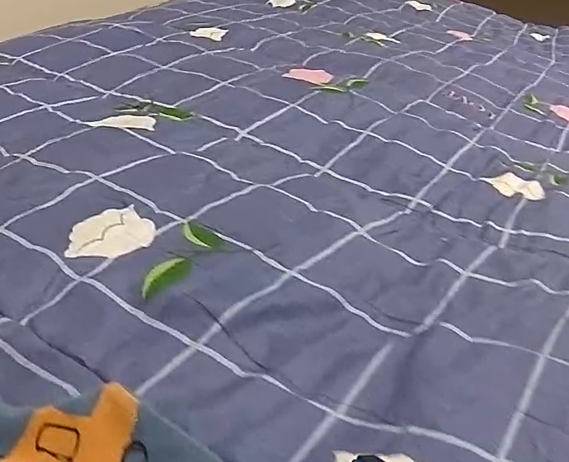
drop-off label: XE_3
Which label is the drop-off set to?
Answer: The drop-off label is XE_3.
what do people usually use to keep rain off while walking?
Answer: An umbrella
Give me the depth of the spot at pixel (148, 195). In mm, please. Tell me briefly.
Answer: The spot at pixel (148, 195) has a depth from the camera of 349 mm.
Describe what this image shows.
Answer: A bed cover with pale grid lines and a floral print is spread out, with a bit of orange and teal material at the lower left corner.
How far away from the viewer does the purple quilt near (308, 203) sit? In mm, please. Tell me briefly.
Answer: In camera coordinates, the purple quilt near (308, 203) has a depth of 370 mm.
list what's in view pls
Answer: A floral checked bed cover and part of an orange and teal item with dark outlines.
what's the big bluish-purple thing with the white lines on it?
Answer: A bed cover
